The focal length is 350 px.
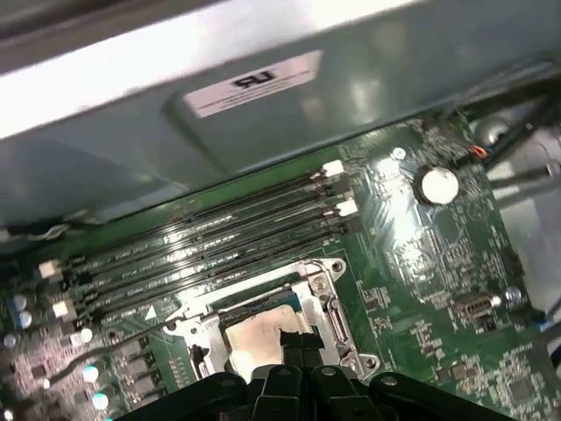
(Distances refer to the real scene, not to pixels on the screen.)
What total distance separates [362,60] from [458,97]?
0.394ft

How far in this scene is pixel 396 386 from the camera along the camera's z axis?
106 millimetres

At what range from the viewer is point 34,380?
186 millimetres

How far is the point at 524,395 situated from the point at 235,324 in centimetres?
16.8

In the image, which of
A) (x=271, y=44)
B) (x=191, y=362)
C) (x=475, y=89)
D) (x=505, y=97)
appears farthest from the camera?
(x=505, y=97)

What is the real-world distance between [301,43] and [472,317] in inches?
7.26

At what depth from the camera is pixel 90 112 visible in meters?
0.066

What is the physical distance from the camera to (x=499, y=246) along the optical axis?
195mm

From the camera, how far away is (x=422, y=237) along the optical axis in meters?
0.193

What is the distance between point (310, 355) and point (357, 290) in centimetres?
6.3

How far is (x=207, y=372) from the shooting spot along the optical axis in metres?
0.182

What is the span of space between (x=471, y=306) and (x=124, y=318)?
0.610 ft

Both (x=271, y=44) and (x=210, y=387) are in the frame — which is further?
(x=210, y=387)

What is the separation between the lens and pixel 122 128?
3.07 inches

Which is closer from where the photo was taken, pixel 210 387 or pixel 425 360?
pixel 210 387

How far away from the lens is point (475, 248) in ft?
0.637

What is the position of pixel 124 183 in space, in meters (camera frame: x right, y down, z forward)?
(-0.059, -0.012, 0.131)

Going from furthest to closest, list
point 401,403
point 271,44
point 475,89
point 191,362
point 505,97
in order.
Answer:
point 505,97 > point 191,362 > point 475,89 > point 401,403 > point 271,44

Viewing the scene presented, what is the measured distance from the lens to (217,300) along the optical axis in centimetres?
18.7

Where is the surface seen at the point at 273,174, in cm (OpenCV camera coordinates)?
(-0.3, -2.2, 18.9)

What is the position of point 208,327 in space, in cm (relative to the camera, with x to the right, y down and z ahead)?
(-3.7, 5.9, 18.1)

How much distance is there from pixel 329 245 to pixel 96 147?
132 millimetres
